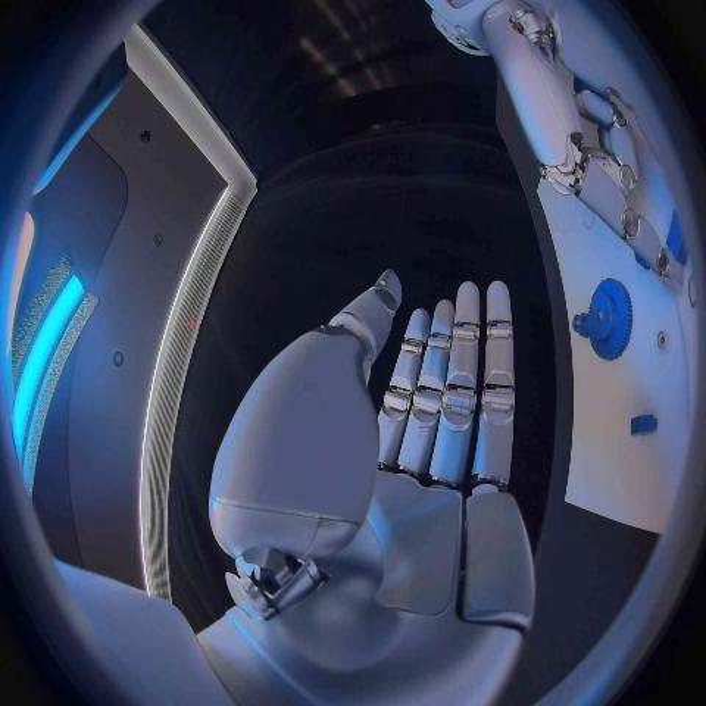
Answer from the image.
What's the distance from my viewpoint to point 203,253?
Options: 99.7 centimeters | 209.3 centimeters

99.7 centimeters

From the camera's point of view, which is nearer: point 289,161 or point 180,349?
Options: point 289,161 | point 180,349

point 180,349

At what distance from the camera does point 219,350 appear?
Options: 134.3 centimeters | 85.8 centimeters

85.8 centimeters

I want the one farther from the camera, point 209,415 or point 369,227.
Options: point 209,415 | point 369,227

point 209,415

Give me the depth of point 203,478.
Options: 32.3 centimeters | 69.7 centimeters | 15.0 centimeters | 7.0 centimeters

69.7 centimeters

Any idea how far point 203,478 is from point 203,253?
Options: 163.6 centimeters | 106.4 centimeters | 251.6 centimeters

106.4 centimeters

